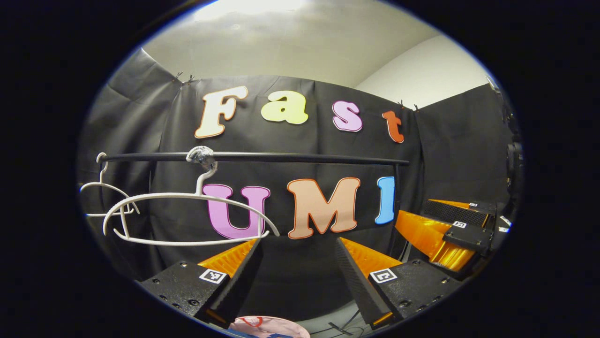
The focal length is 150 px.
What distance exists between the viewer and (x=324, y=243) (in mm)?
506

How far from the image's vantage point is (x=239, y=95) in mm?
498

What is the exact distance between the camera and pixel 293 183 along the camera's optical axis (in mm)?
493

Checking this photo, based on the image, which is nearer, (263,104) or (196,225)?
(196,225)

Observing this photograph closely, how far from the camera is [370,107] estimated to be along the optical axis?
624 mm

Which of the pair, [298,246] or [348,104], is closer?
[298,246]

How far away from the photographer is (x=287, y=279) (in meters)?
0.444

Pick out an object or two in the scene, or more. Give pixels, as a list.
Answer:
- white hanger (187, 220)
- slim dark rail (290, 157)

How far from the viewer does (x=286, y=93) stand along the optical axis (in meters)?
0.536

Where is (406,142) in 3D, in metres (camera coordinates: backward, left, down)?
(-0.637, -0.563, -0.175)

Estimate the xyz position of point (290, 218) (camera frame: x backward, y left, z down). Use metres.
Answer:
(-0.480, 0.033, 0.178)

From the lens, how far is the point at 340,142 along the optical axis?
0.565 metres

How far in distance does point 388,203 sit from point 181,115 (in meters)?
0.966

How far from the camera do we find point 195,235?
37.4 cm

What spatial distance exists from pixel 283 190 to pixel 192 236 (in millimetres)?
381

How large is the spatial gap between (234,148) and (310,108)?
0.340 m

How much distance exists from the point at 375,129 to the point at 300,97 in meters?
0.376

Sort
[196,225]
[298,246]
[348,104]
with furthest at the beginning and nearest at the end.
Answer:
[348,104]
[298,246]
[196,225]
